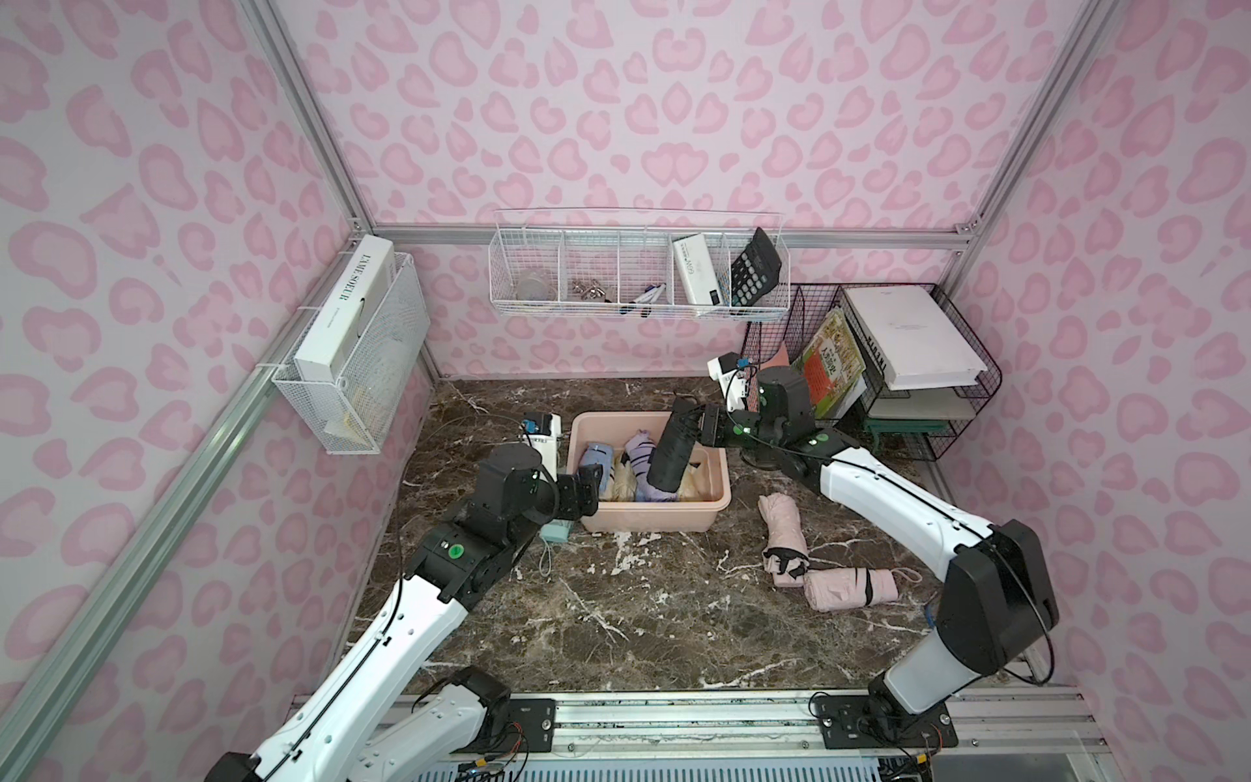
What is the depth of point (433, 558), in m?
0.49
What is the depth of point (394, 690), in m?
0.44
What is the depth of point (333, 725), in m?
0.40
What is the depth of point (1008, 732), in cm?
74.7
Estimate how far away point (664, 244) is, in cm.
96.2
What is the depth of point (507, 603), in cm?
87.6
